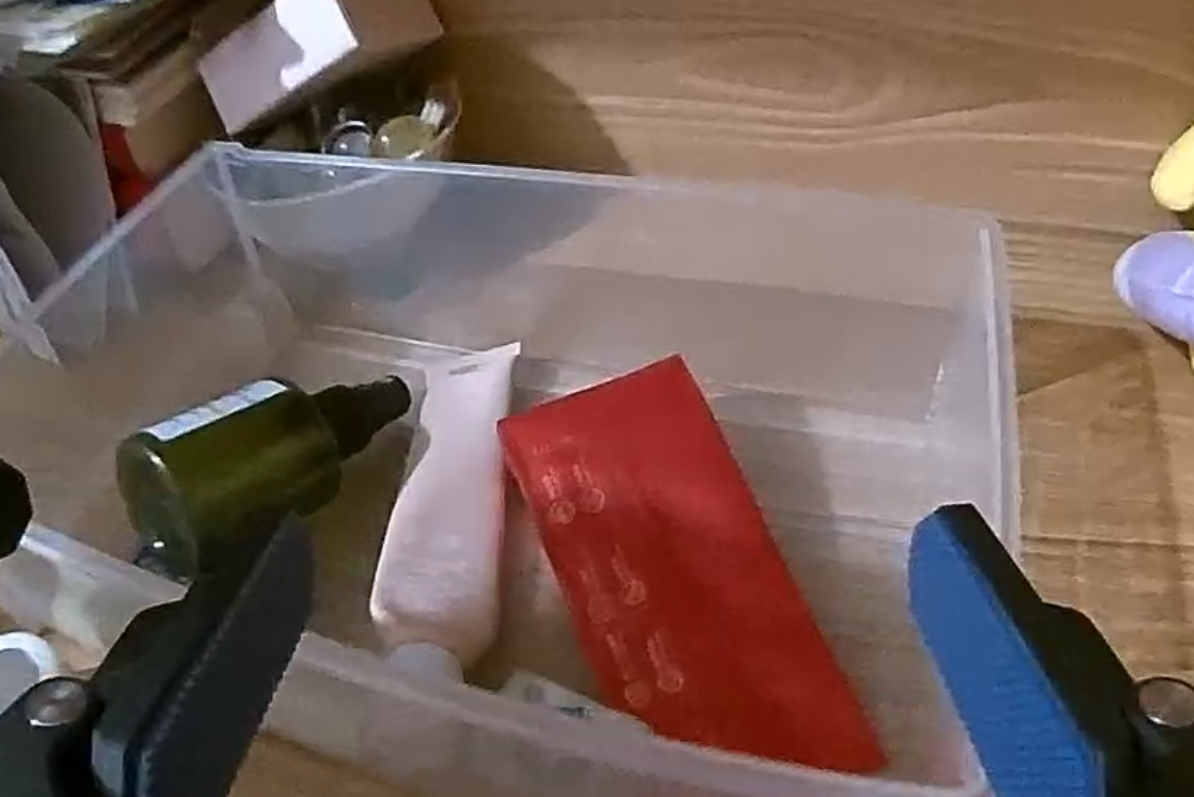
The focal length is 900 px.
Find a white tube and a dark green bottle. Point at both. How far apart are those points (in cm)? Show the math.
White tube: at (449, 516), depth ≈ 23.8 cm
Dark green bottle: at (245, 472), depth ≈ 21.8 cm
Offset in the image plane ≈ 5.3 cm
Depth offset = 23.8 − 21.8 = 2.0 cm
Total distance = √(offset in the image plane² + depth offset²) = √(5.3² + 2.0²) = 5.7 cm
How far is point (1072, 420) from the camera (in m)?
0.262
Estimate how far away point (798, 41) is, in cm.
33.1
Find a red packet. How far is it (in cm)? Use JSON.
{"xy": [682, 560], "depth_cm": 21.6}
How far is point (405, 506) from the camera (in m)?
0.241
